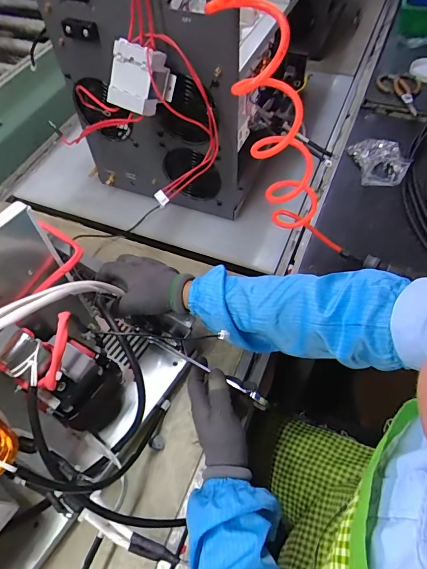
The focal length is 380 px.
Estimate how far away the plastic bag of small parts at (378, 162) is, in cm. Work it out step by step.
Opposite edges: (353, 161), (410, 161)
True size across the view ~ 11.9 cm
Size in pixels = 410 - 353 = 57 px
Depth = focal length * true size / size in pixels = 380 * 11.9 / 57 = 79.3 cm
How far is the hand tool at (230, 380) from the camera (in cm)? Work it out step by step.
Opposite edges: (150, 336), (268, 407)
True size across the view ~ 18.8 cm
Size in pixels = sqrt((268 - 150)**2 + (407 - 336)**2) = 138 px
Depth = focal length * true size / size in pixels = 380 * 18.8 / 138 = 51.8 cm
